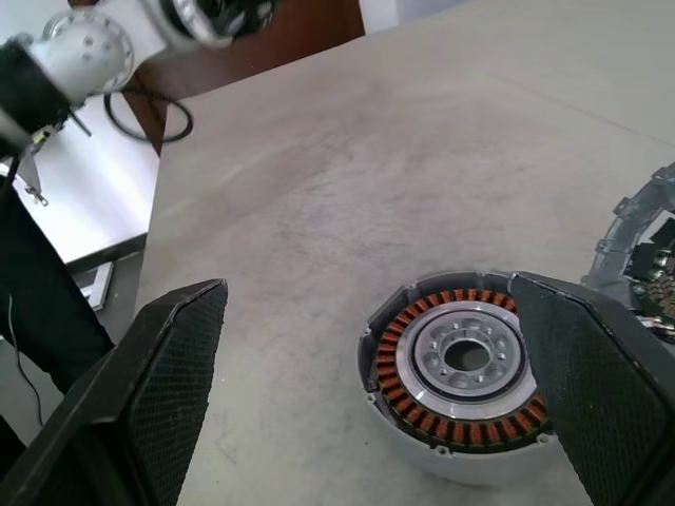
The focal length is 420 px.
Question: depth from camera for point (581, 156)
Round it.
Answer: Point (581, 156) sits about 12 in away.

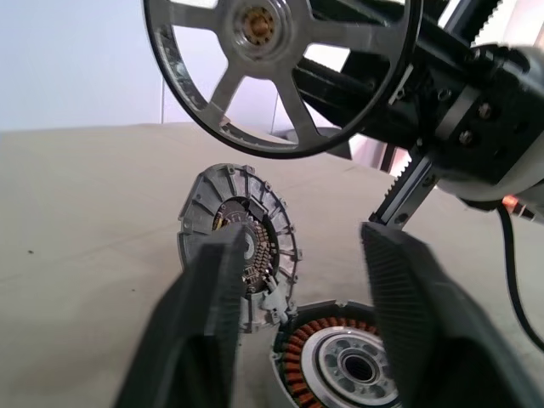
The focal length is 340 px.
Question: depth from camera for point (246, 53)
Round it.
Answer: Point (246, 53) sits about 4 in away.

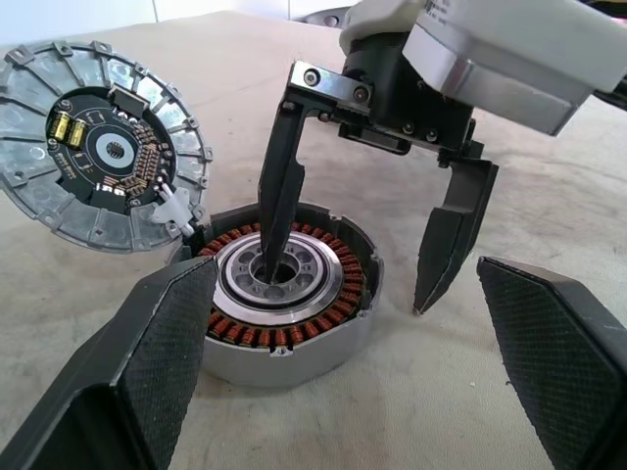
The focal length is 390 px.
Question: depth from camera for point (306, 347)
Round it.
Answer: Point (306, 347) sits about 5 in away.

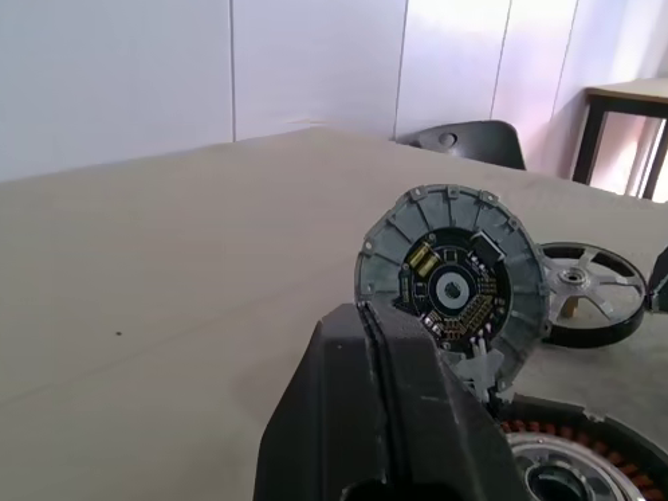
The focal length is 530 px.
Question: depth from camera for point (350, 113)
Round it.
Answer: Point (350, 113) sits about 35 in away.

